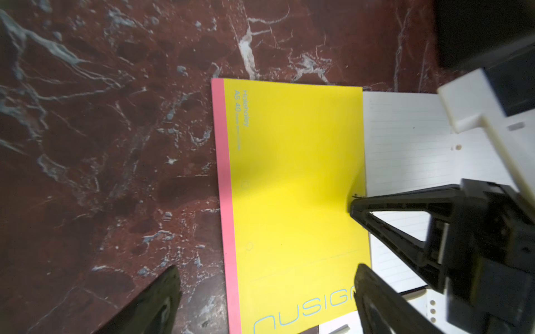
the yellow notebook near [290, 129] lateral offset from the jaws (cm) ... 2.2 right
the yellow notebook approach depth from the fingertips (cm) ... 10.8
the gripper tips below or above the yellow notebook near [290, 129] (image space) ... below
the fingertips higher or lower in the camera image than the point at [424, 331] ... higher
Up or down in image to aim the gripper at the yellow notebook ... up
